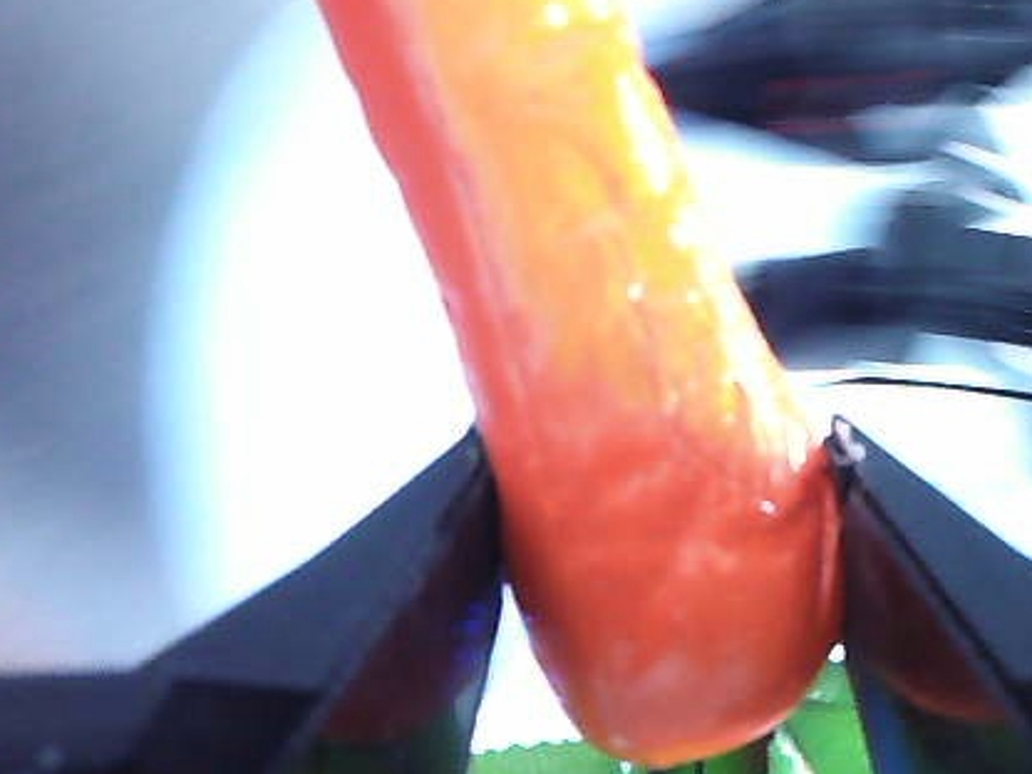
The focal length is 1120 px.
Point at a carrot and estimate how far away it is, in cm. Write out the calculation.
Location: (524, 199)
Endpoints: (411, 210), (674, 122)
Size in pixels = sqrt((674 - 411)^2 + (210 - 122)^2) = 277 px
Actual size ≈ 3.0 cm
Depth = focal length * actual size / size in pixels = 1120 * 3.0 / 277 = 12.1 cm
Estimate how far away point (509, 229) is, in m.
0.114
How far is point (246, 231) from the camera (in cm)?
39.3
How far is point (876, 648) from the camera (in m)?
0.112
